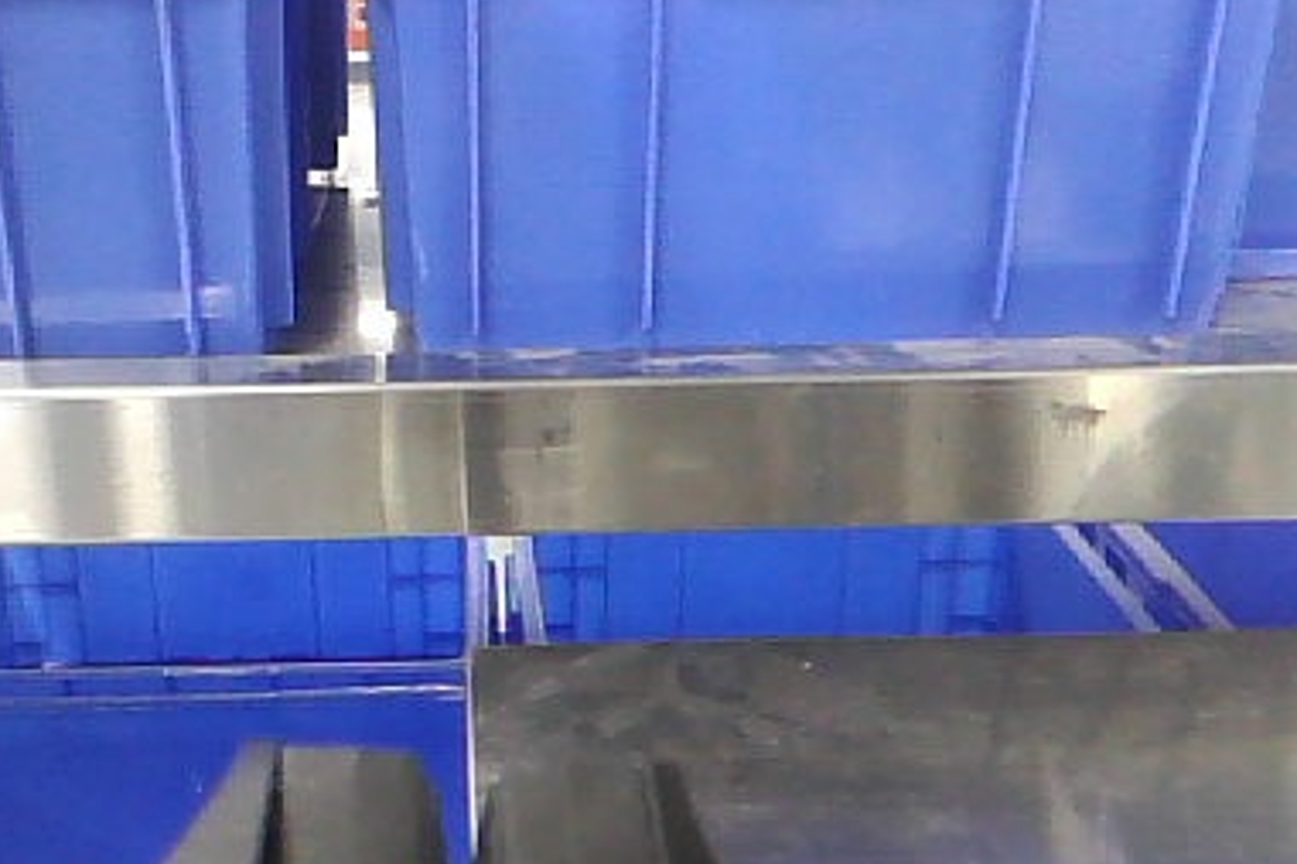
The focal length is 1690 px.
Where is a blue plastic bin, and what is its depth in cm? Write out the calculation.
Location: (691, 114)
Opposite edges: (380, 104), (1260, 87)
Size in the image = sqrt((1260 - 380)**2 + (104 - 87)**2) = 880 px
Actual size ~ 32.0 cm
Distance from the camera = focal length * actual size / size in the image = 1690 * 32.0 / 880 = 61.5 cm
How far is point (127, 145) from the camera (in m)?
0.614
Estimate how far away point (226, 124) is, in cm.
61.2
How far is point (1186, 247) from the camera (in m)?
0.640
